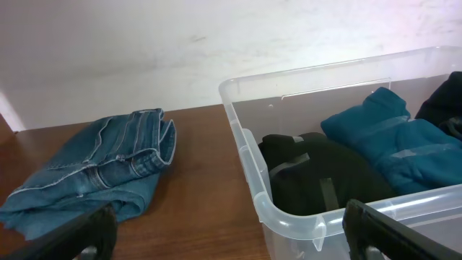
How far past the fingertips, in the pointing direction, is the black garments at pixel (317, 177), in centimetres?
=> Approximately 13.8 cm.
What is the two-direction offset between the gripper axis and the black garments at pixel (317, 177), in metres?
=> Shift 0.096 m right and 0.088 m down.
